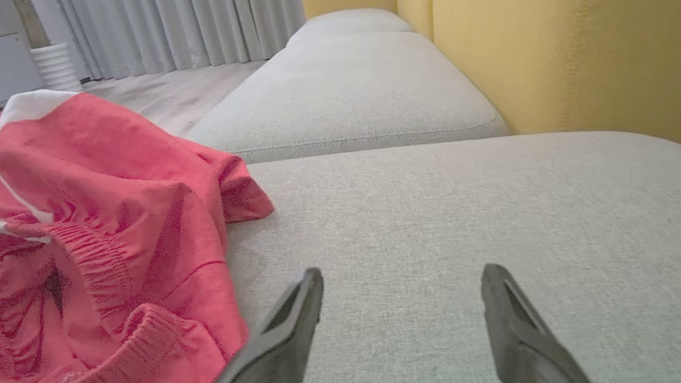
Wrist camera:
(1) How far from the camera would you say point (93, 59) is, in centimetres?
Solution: around 377.5 cm
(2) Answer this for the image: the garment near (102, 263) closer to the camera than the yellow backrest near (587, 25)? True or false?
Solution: true
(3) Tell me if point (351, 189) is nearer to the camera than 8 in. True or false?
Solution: false
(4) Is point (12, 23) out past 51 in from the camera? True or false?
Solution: true
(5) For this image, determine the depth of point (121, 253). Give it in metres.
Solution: around 0.201 m
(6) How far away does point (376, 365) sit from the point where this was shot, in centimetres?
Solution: around 18.3 cm
